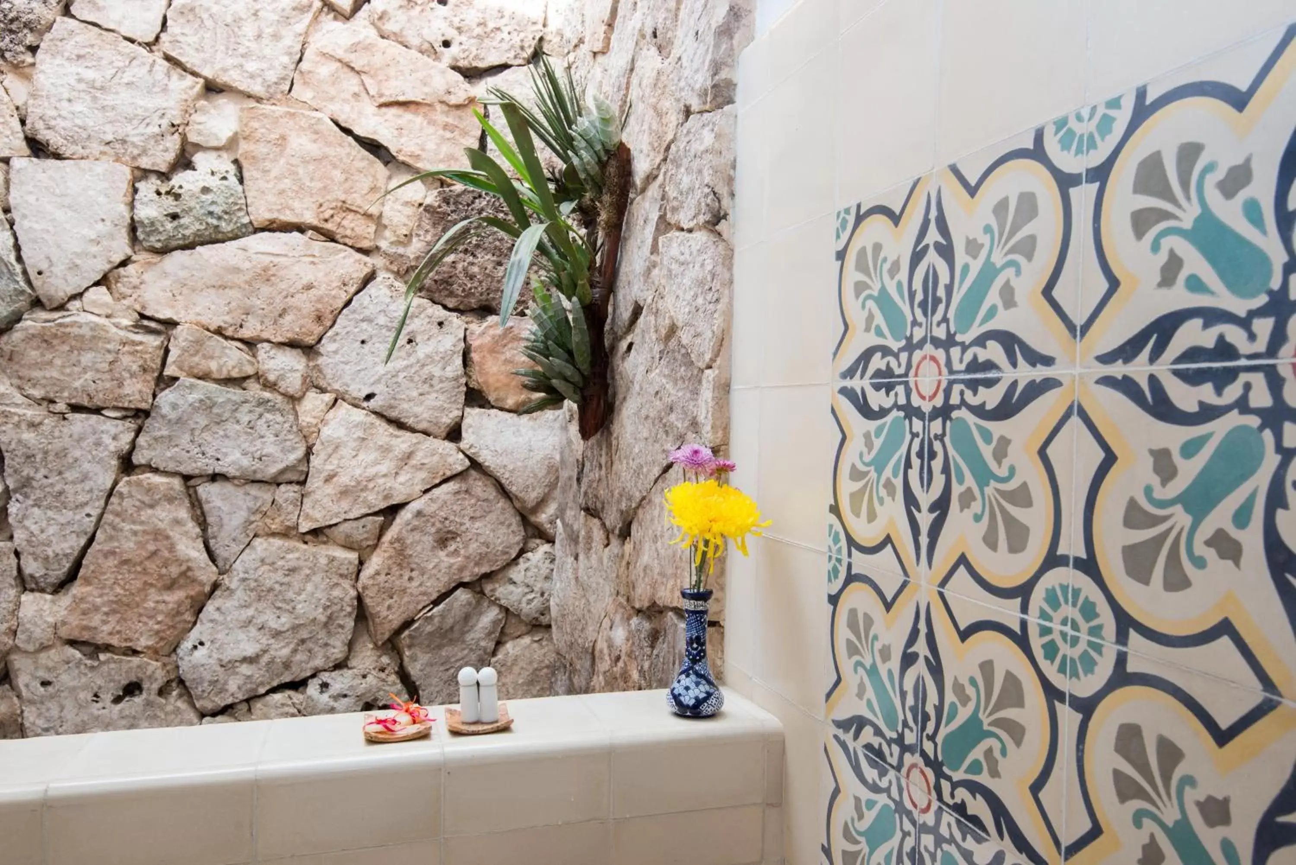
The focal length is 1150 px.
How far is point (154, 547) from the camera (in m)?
1.960
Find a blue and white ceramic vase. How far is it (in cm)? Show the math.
Pixel: (695, 667)
Opposite edges: (695, 717), (696, 592)
Span in pixels = sqrt((696 - 695)^2 + (717 - 592)^2) = 125 px
Actual span ≈ 14.7 cm
Distance = focal length * actual span / span in pixels = 1150 * 14.7 / 125 = 135.2 cm
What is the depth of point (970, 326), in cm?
101.7
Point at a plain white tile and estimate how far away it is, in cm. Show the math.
Pixel: (798, 144)
Opposite edges: (788, 227), (811, 57)
Span in pixels = sqrt((811 - 788)^2 + (227 - 57)^2) = 172 px
Actual span ≈ 19.3 cm
Distance = focal length * actual span / span in pixels = 1150 * 19.3 / 172 = 129.0 cm
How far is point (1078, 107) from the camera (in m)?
0.922
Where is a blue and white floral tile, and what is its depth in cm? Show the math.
Pixel: (999, 484)
Opposite edges: (984, 601), (1012, 377)
Span in pixels = sqrt((1012 - 984)^2 + (601 - 377)^2) = 226 px
Actual span ≈ 19.2 cm
Distance = focal length * actual span / span in pixels = 1150 * 19.2 / 226 = 97.7 cm
